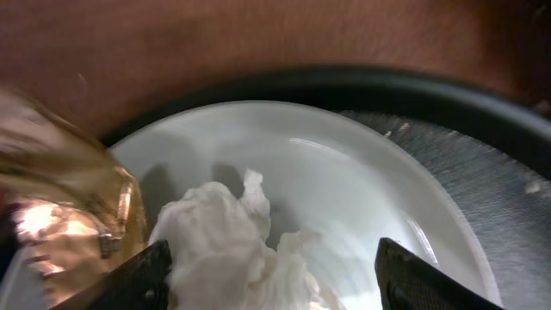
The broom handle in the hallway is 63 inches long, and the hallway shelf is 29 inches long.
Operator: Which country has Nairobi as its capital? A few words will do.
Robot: Kenya
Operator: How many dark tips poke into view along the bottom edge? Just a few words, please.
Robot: Two
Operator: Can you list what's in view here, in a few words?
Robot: White plate, crumpled white tissue-like material, shiny gold-coloured object, round black surface with a rim, dark gripper tips, brown background
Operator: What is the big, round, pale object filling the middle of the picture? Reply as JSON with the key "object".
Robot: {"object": "white plate"}
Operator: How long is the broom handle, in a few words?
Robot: 63 inches
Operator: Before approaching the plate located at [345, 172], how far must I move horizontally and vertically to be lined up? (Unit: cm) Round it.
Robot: Right: 3 centimetres, up: 0 centimetres
